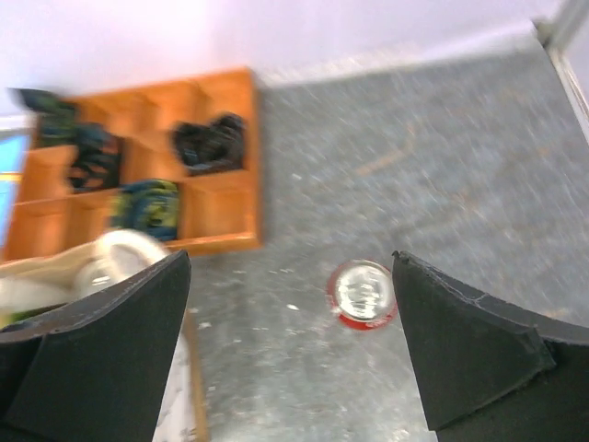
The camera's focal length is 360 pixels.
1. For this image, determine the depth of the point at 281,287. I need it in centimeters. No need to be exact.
44 cm
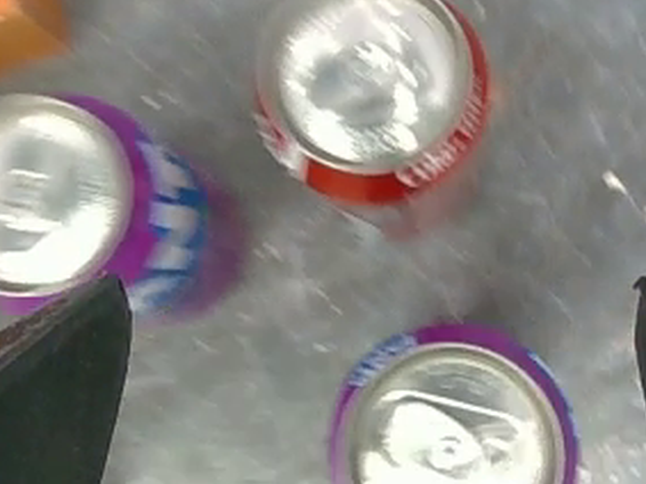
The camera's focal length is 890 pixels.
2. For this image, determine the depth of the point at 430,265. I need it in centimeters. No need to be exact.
34 cm
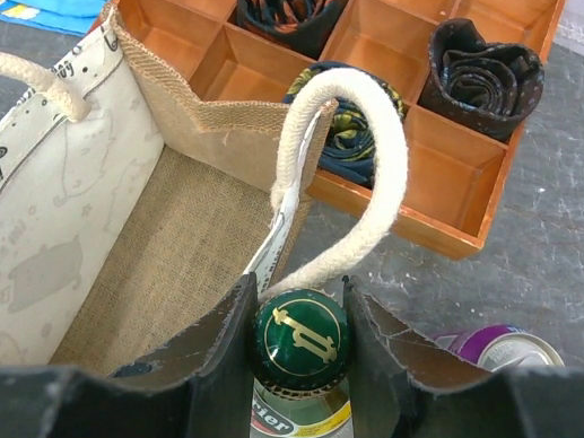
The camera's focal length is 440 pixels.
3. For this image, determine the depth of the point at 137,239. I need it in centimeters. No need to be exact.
35 cm
